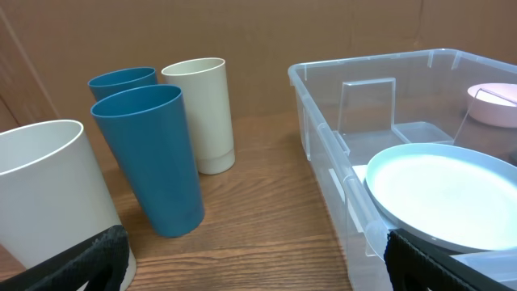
The approach-axis offset between the TCP and the container at (383, 101) is 36.5 centimetres.
Measured at the fingertips, my distance to the blue cup at (140, 117) is 18.2 centimetres.
To reach the container at (383, 101), the hand has to go right.
